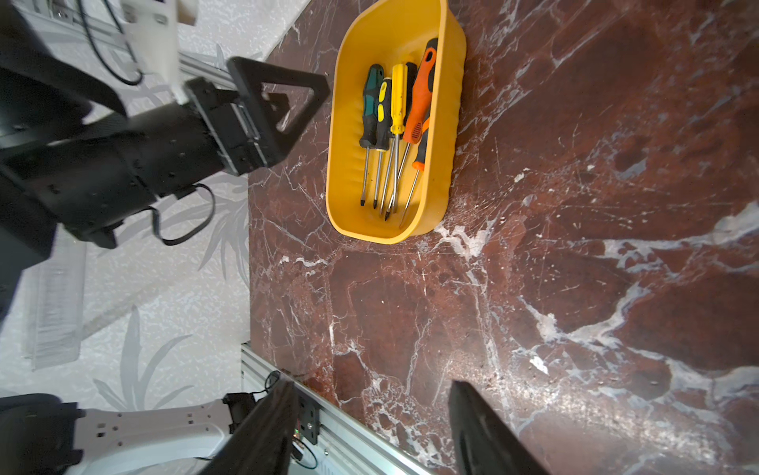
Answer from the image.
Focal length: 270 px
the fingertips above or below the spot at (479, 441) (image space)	Above.
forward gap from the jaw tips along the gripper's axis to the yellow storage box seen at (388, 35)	34.1 centimeters.
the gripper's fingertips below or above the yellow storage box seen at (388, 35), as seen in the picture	Below.
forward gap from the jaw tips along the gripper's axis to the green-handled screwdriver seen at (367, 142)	32.0 centimeters.
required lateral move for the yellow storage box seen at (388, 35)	Right.
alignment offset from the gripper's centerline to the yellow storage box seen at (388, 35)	2.0 centimeters right, then 15.1 centimeters up.
